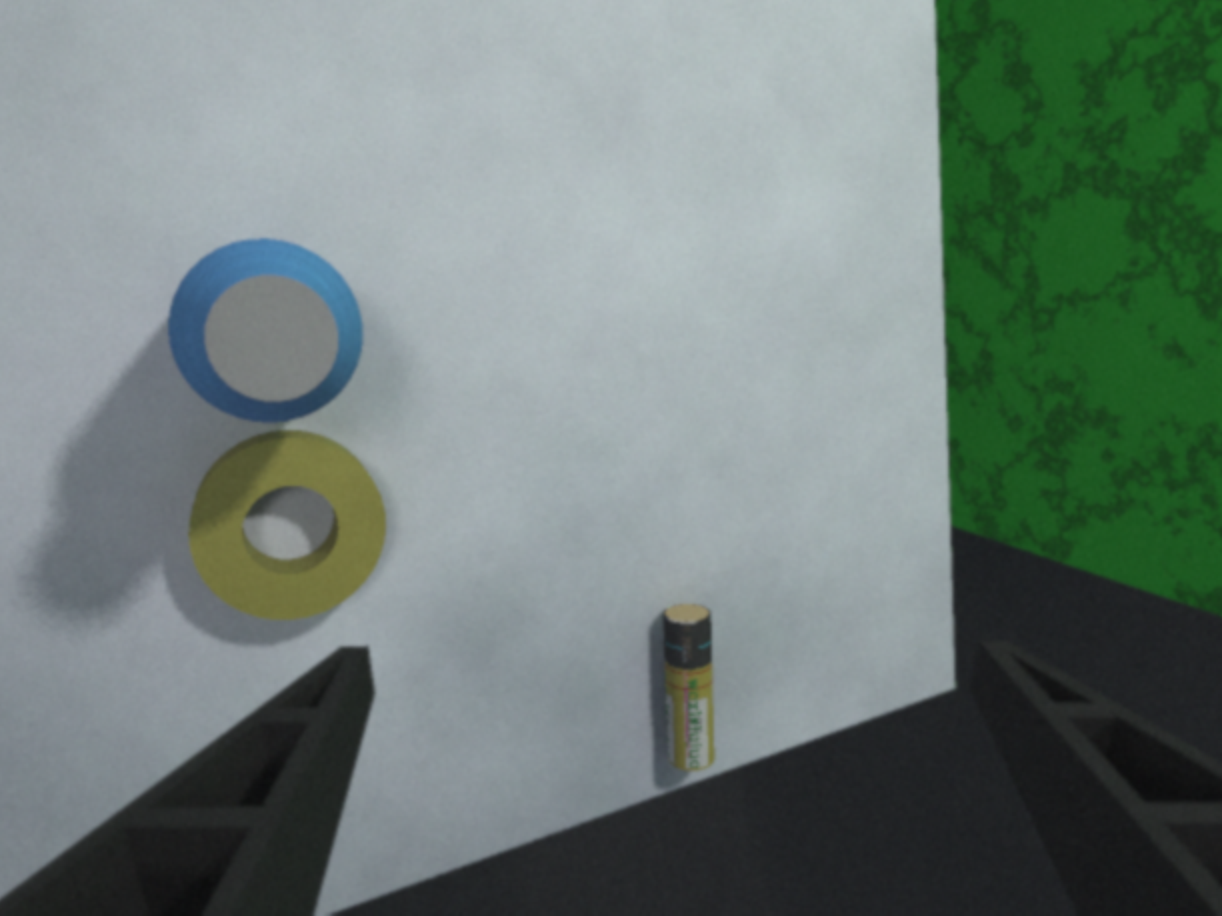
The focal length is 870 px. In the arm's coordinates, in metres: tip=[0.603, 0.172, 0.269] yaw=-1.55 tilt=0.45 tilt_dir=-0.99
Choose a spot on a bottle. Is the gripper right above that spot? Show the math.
Bottle: pixel (265, 331)
Spot straight below the gripper: (404, 430)
Error right in the picture ≈ -0.049 m
Error up in the picture ≈ 0.045 m
Picture right, in the arm's axes = (cos(yaw), sin(yaw)) = (cos(-1.55), sin(-1.55)) = (0.021, -1.000)
Picture up, in the arm's axes = (-sin(yaw), cos(yaw)) = (1.000, 0.021)
Move = error right × picture right + error up × picture up = -0.049 × (0.021, -1.000) + 0.045 × (1.000, 0.021) = (0.044, 0.050) m
Goal = tip + move = (0.603, 0.172) + (0.044, 0.050) = (0.647, 0.222) m
Length of the move = √(0.044² + 0.050²) = 0.067 m
Lined up (within 0.02 m)? 0.067 ≥ 0.02, so no
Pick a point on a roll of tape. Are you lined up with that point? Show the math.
Roll of tape: pixel (287, 577)
Spot straight below the gripper: (404, 430)
Error right in the picture ≈ -0.047 m
Error up in the picture ≈ -0.045 m
Picture right, in the arm's axes = (cos(yaw), sin(yaw)) = (cos(-1.55), sin(-1.55)) = (0.021, -1.000)
Picture up, in the arm's axes = (-sin(yaw), cos(yaw)) = (1.000, 0.021)
Move = error right × picture right + error up × picture up = -0.047 × (0.021, -1.000) + (-0.045) × (1.000, 0.021) = (-0.046, 0.046) m
Goal = tip + move = (0.603, 0.172) + (-0.046, 0.046) = (0.557, 0.218) m
Length of the move = √((-0.046)² + 0.046²) = 0.065 m
Lined up (within 0.02 m)? 0.065 ≥ 0.02, so no
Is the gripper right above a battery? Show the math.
Battery: pixel (689, 687)
Spot straight below the gripper: (404, 430)
Error right in the picture ≈ 0.112 m
Error up in the picture ≈ -0.117 m
Picture right, in the arm's axes = (cos(yaw), sin(yaw)) = (cos(-1.55), sin(-1.55)) = (0.021, -1.000)
Picture up, in the arm's axes = (-sin(yaw), cos(yaw)) = (1.000, 0.021)
Move = error right × picture right + error up × picture up = 0.112 × (0.021, -1.000) + (-0.117) × (1.000, 0.021) = (-0.115, -0.114) m
Goal = tip + move = (0.603, 0.172) + (-0.115, -0.114) = (0.488, 0.058) m
Length of the move = √((-0.115)² + (-0.114)²) = 0.162 m
Lined up (within 0.02 m)? 0.162 ≥ 0.02, so no
